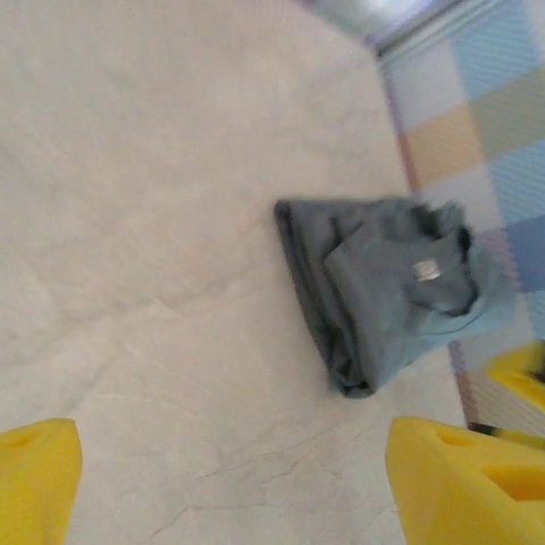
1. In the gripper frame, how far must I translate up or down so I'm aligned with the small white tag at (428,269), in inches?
The TCP, moving up or down in the end effector's frame to center on the small white tag at (428,269), needs to go 4.0 inches down.
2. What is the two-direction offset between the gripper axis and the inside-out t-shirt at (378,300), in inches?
The gripper should go 4.5 inches right and 3.7 inches down.
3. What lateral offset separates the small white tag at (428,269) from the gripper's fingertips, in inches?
Just about 7.1 inches right.
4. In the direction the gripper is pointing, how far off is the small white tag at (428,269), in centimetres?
Something like 29.6 centimetres.
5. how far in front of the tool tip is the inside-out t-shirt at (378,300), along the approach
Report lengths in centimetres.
Roughly 22.9 centimetres.
